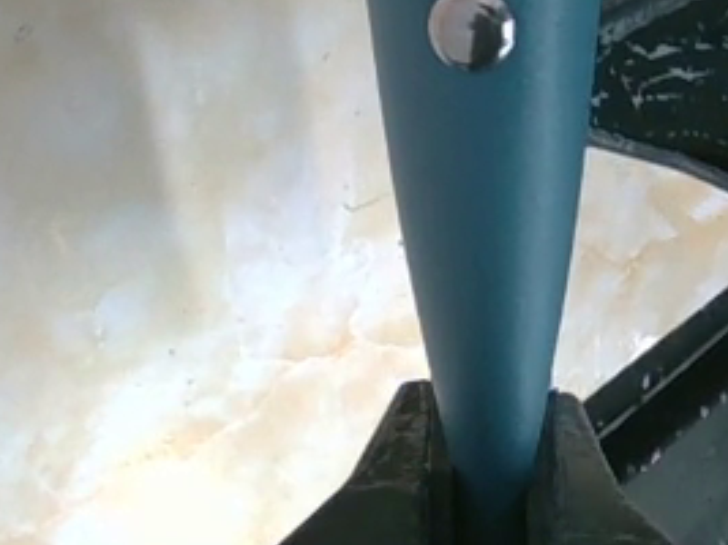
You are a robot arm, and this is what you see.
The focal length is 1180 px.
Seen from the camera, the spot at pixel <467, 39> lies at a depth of 9.1 centimetres.
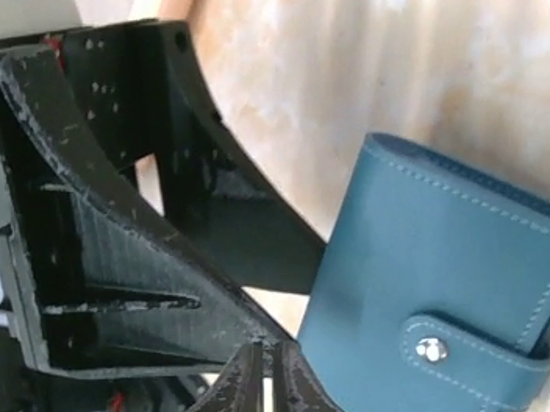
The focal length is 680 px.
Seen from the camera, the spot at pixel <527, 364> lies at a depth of 19.7 centimetres.
